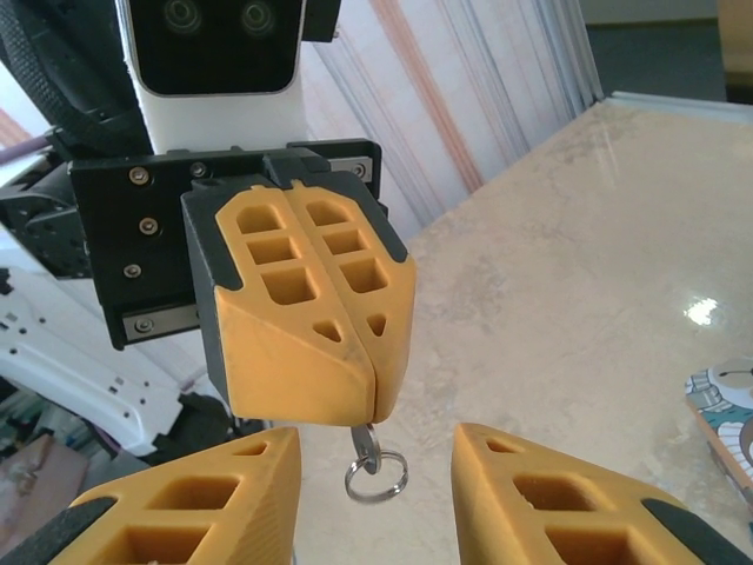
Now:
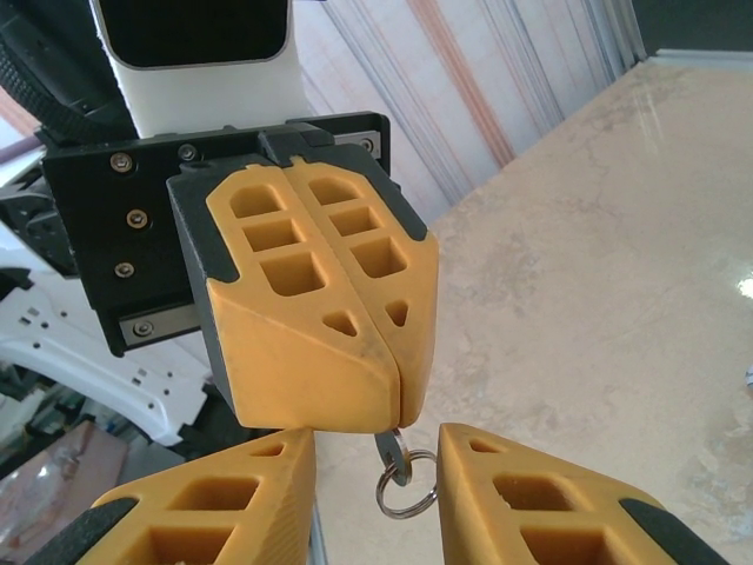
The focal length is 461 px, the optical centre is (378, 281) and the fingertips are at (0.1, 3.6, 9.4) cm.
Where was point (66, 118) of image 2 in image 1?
[82, 124]
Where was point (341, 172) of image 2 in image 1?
[335, 197]
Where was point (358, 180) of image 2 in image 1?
[349, 205]
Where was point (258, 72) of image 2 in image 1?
[266, 103]
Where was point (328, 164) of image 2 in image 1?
[324, 188]
